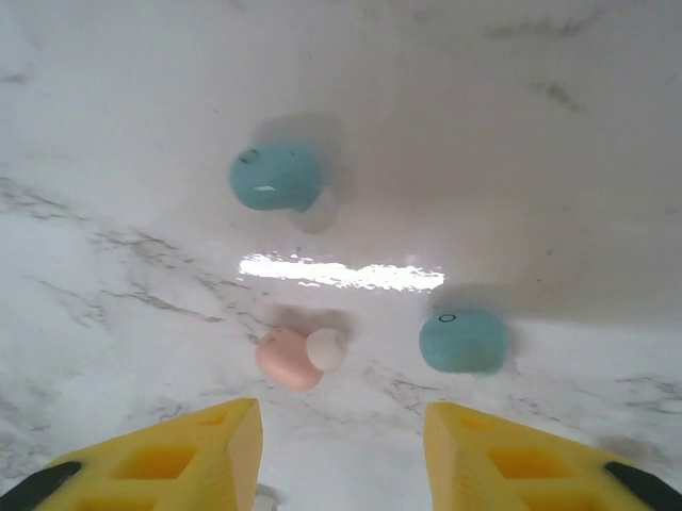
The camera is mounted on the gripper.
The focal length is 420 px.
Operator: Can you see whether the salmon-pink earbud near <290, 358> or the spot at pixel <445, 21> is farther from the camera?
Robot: My answer is the salmon-pink earbud near <290, 358>.
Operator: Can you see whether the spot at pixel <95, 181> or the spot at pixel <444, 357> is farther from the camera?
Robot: My answer is the spot at pixel <95, 181>.
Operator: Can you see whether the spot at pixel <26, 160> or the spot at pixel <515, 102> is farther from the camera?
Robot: My answer is the spot at pixel <26, 160>.
